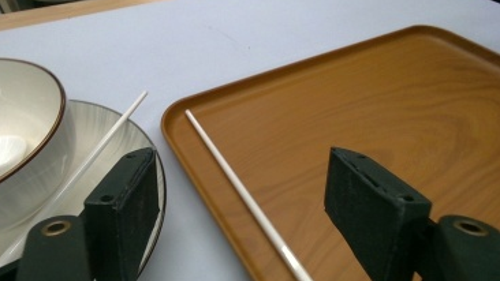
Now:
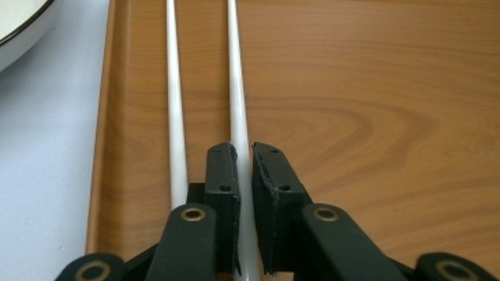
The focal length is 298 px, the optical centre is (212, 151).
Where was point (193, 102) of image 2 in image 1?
[260, 198]
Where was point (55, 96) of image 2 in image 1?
[176, 228]
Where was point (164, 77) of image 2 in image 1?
[233, 187]
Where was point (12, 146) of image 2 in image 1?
[175, 274]
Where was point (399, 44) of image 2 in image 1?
[350, 103]
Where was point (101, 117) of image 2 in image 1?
[227, 234]
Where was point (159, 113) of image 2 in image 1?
[246, 214]
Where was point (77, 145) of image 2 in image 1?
[211, 256]
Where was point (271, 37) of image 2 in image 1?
[276, 130]
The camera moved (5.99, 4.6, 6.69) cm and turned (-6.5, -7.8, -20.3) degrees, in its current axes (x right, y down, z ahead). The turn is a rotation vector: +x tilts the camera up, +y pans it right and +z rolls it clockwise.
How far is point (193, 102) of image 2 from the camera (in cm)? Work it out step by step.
Same point in image 1: (260, 198)
Lens distortion: small
Without the rotation = (260, 198) rotated by (6.5, 7.8, 20.3) degrees = (287, 186)
Shift in x = 287 − 193 = 94 px
Pixels from centre = 287 − 212 = 75 px
Depth = (focal length × move right − pixels from centre × move ahead) ÷ shift = (298 × 5.99 − 75 × 6.69) ÷ 94 = (1785.02 − 501.75) ÷ 94 = 1283.27 ÷ 94 = 13.7 cm
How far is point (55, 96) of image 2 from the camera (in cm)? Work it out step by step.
Same point in image 1: (176, 228)
Lens distortion: small
Without the rotation = (176, 228) rotated by (6.5, 7.8, 20.3) degrees = (198, 183)
Shift in x = 198 − 55 = 143 px
Pixels from centre = 198 − 212 = -14 px
Depth = (focal length × move right − pixels from centre × move ahead) ÷ shift = (298 × 5.99 − (-14) × 6.69) ÷ 143 = (1785.02 − (-93.66)) ÷ 143 = 1878.68 ÷ 143 = 13.1 cm
